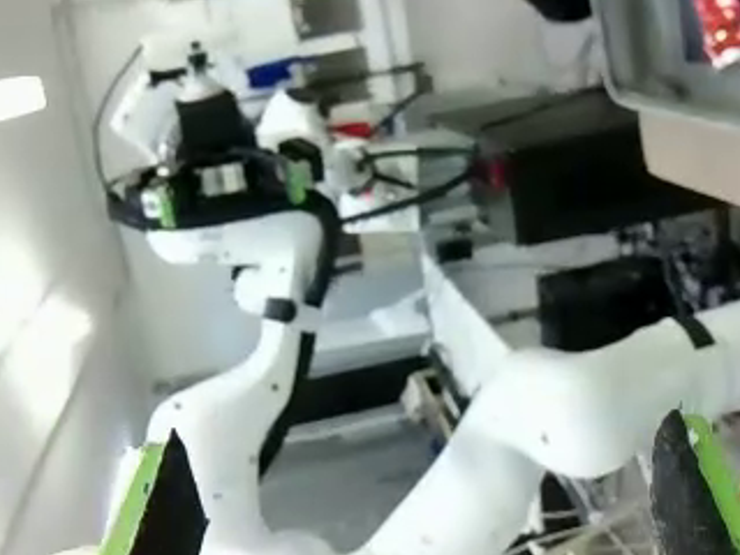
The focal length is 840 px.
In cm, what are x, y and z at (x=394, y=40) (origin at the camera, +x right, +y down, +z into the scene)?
(16.7, -163.0, 568.7)

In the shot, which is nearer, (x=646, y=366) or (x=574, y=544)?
(x=646, y=366)

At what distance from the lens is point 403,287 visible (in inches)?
125.95

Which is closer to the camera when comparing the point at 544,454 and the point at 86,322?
the point at 544,454

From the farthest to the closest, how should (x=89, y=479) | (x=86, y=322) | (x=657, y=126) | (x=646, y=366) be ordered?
(x=86, y=322) → (x=89, y=479) → (x=657, y=126) → (x=646, y=366)

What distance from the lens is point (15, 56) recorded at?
14.798 ft

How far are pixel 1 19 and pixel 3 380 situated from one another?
2.141m

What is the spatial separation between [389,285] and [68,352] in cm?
217.7

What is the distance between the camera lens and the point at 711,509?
0.112m

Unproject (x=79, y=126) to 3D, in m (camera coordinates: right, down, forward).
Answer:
(-2.027, -1.039, 5.614)

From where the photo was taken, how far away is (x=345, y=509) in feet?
16.175

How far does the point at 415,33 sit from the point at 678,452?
6.039 metres

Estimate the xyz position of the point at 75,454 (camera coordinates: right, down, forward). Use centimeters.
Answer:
(-153.6, 93.8, 419.7)

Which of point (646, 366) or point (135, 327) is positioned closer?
point (646, 366)

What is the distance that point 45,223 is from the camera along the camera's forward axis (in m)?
4.512

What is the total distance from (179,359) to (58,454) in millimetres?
2193

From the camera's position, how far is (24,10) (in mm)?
4788

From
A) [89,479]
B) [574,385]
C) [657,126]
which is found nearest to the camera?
[574,385]

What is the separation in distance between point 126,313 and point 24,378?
2.069 metres

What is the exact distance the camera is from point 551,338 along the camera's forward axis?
309.1cm

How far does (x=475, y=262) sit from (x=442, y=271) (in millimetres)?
187

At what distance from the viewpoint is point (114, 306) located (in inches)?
216.07

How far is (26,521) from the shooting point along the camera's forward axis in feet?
11.081
